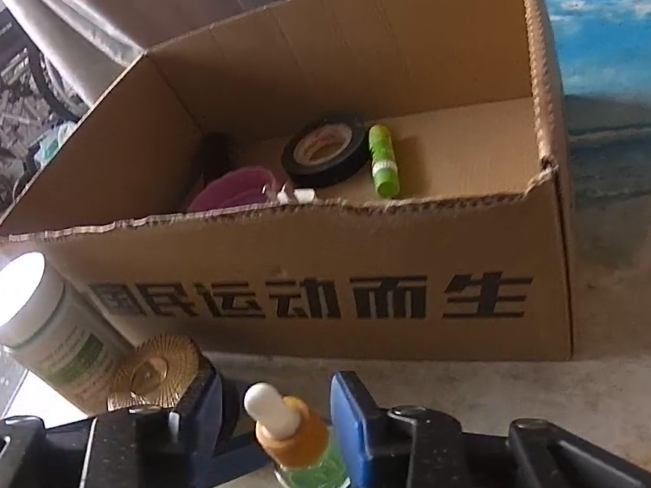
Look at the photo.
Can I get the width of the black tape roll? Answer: That'd be about 7 centimetres.
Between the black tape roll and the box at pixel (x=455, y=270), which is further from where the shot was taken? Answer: Probably the black tape roll.
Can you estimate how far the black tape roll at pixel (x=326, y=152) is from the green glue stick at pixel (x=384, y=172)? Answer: 8 centimetres
